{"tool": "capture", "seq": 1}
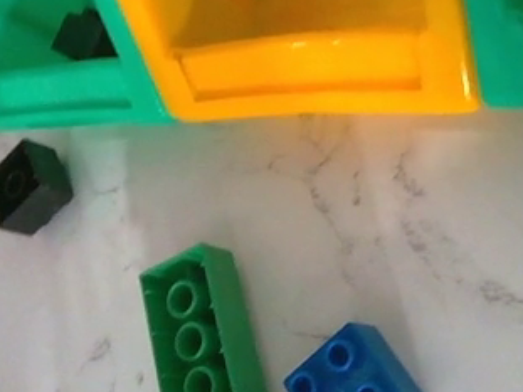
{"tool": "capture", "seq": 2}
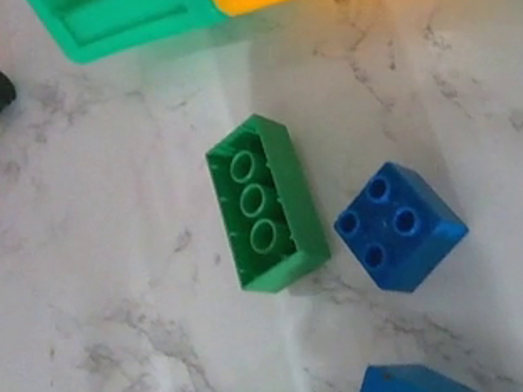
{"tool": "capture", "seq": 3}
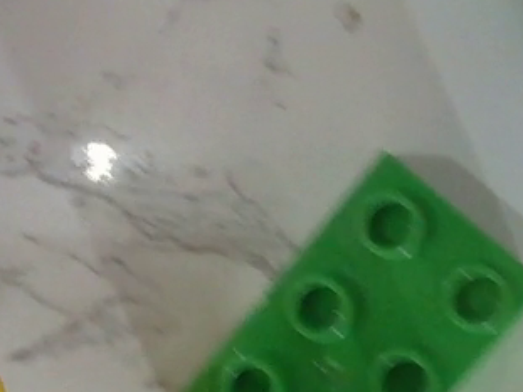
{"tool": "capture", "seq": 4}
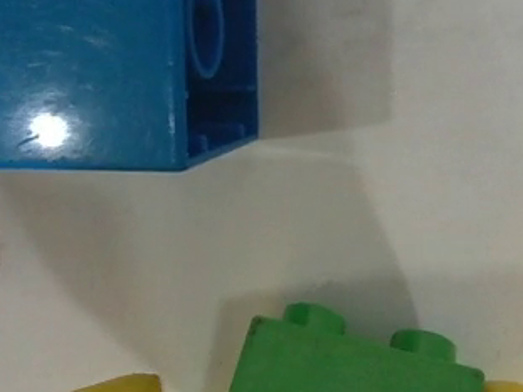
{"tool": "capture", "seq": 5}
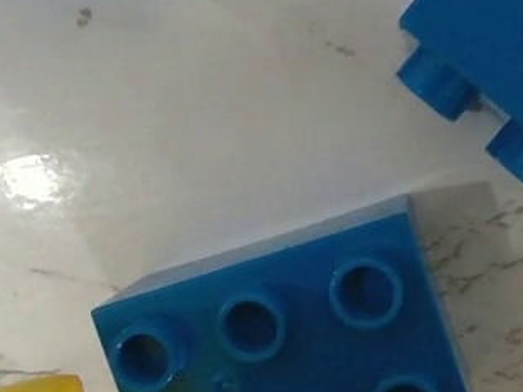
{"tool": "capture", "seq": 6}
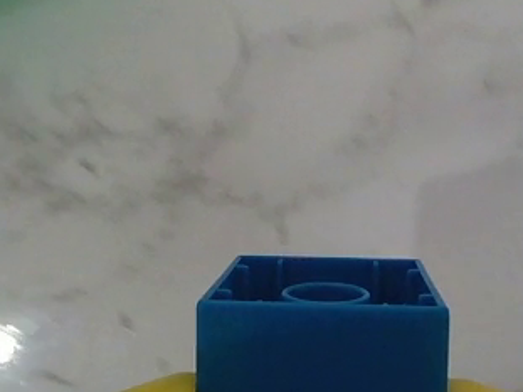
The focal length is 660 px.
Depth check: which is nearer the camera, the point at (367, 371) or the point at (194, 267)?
The point at (367, 371)
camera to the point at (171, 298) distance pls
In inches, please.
6.7 inches
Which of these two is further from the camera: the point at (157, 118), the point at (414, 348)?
The point at (157, 118)
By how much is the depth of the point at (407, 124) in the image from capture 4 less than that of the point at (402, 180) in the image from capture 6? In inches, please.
2.7 inches
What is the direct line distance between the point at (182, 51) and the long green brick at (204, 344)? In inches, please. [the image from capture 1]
4.1 inches
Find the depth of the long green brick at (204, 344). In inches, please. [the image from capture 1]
9.2 inches
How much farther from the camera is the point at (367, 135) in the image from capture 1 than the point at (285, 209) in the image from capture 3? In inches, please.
4.8 inches
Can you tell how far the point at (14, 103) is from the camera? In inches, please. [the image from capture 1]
12.2 inches
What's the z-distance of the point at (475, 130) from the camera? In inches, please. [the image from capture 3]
4.5 inches
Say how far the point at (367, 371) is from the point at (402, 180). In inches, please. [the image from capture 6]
3.4 inches
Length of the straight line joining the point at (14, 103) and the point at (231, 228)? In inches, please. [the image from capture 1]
4.8 inches
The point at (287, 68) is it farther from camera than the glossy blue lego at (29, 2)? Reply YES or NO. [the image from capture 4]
YES
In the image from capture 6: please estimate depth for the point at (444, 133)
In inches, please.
6.2 inches
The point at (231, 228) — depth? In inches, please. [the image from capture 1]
10.6 inches
